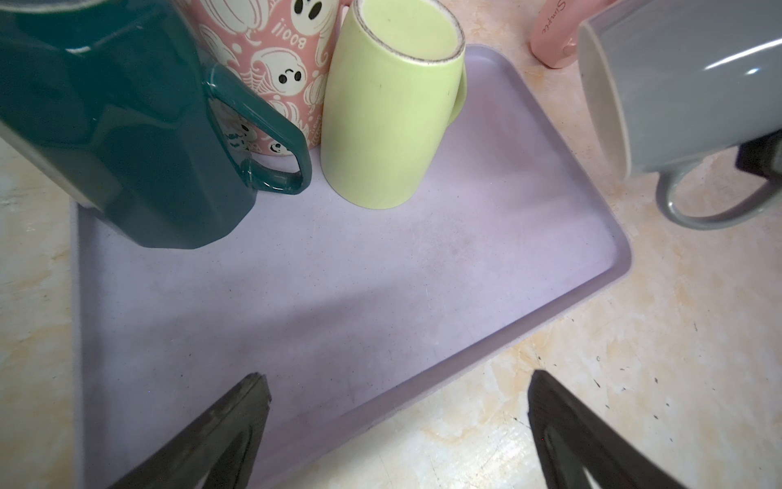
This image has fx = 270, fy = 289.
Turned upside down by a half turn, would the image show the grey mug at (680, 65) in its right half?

No.

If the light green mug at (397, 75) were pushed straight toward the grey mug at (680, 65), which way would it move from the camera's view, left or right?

Right.

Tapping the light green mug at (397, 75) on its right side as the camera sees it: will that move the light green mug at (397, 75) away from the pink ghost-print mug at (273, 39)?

No.

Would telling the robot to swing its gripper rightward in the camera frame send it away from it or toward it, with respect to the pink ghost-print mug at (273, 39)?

Away from it.

